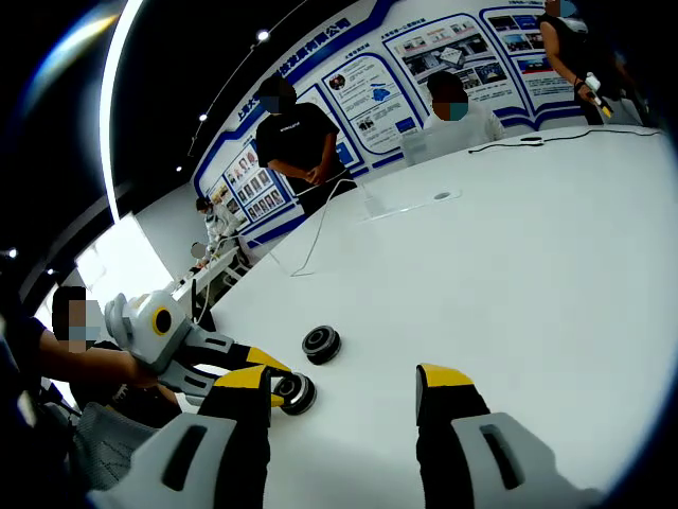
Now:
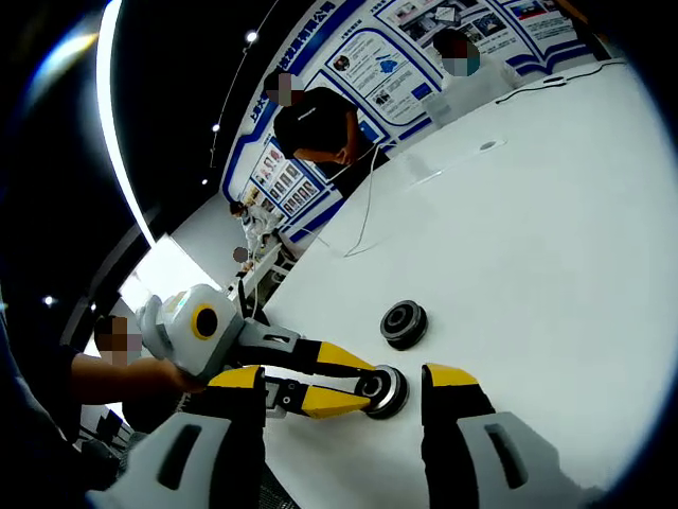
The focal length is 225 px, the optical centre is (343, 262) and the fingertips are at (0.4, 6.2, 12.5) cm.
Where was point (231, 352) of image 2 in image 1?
[178, 349]
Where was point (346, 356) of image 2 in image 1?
[271, 360]
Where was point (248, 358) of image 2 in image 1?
[191, 356]
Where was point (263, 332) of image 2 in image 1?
[205, 336]
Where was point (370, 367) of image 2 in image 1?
[286, 372]
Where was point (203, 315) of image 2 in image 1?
[161, 315]
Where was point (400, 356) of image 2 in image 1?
[314, 368]
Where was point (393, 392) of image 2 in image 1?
[301, 394]
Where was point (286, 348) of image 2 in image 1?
[223, 349]
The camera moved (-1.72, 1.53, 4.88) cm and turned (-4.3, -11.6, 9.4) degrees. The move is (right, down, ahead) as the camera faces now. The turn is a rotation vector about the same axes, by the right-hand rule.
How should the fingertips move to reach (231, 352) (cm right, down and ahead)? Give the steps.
Match in image 1: (178, 349)
Lens distortion: too large to triangulate
Depth by eye ≈ 16.9 cm
Right of the camera ≈ -9.9 cm
Down from the camera ≈ 7.9 cm
From the fingertips = (right, down, depth) − fingertips = (-9.9, 7.9, 16.9) − (0.4, 6.2, 12.5) = (-10.3, 1.7, 4.4) cm
Would closing now pinch that exact spot? no
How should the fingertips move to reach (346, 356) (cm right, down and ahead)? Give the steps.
Match in image 1: (271, 360)
Lens distortion: too large to triangulate
Depth by eye ≈ 16.3 cm
Right of the camera ≈ 0.3 cm
Down from the camera ≈ 7.3 cm
From the fingertips = (right, down, depth) − fingertips = (0.3, 7.3, 16.3) − (0.4, 6.2, 12.5) = (-0.1, 1.1, 3.8) cm
Would closing now pinch that exact spot? no
